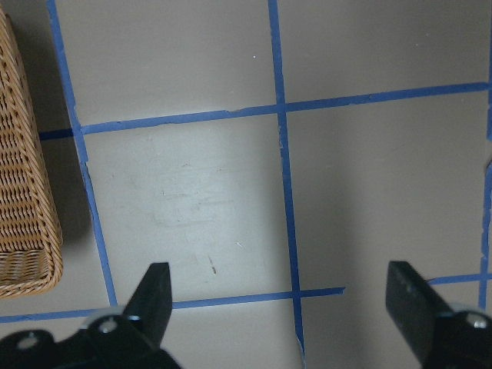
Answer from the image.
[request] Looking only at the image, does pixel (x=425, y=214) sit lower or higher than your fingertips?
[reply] Higher
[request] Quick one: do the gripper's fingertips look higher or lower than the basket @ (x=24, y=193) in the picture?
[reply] Lower
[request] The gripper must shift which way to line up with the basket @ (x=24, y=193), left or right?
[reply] Left
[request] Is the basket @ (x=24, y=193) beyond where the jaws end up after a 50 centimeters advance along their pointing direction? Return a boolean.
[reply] False
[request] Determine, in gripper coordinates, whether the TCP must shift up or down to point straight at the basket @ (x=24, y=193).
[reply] Down
